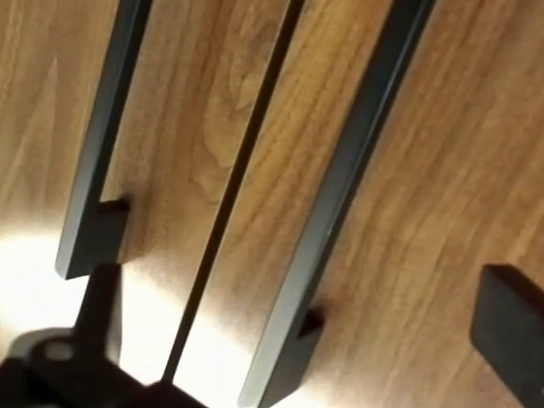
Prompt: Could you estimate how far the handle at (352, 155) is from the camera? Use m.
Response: 0.224m

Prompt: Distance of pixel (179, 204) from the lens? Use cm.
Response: 29.8cm

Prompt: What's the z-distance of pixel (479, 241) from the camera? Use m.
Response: 0.236m

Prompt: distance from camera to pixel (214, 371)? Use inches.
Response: 11.8in

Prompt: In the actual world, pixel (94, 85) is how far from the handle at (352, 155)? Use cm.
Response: 15.2cm

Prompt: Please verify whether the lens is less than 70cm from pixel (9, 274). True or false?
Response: True

